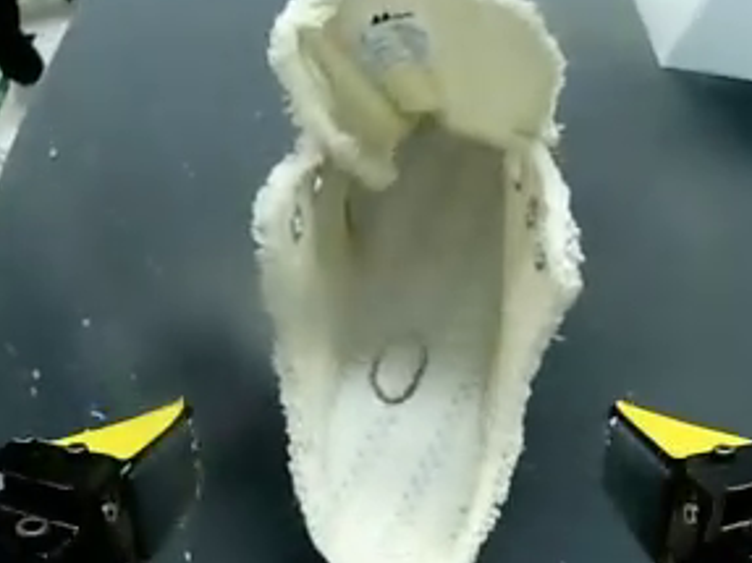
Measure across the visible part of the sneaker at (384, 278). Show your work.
Real size ≈ 9.5 cm
Opposite edges: (260, 290), (583, 260)
Size in the image = √((583 − 260)² + (290 − 260)²) = 324 px
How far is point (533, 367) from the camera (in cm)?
16.3
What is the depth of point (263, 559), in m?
0.192
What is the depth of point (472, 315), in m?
0.238
